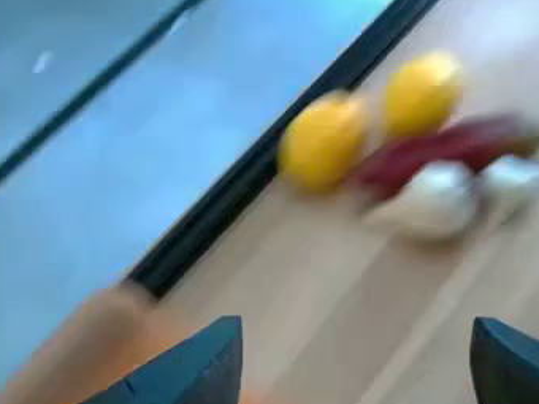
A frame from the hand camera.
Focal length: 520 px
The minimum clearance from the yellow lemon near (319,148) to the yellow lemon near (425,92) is 1.3 cm.
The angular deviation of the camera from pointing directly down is 35 deg.
